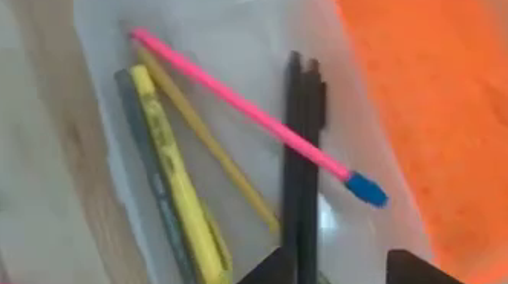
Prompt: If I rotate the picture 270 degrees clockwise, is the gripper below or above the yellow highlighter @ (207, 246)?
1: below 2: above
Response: 2

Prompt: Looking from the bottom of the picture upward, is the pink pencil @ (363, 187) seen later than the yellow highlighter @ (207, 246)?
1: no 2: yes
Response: 2

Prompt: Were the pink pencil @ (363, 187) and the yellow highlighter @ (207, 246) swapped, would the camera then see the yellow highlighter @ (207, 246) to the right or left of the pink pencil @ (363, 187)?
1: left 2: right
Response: 2

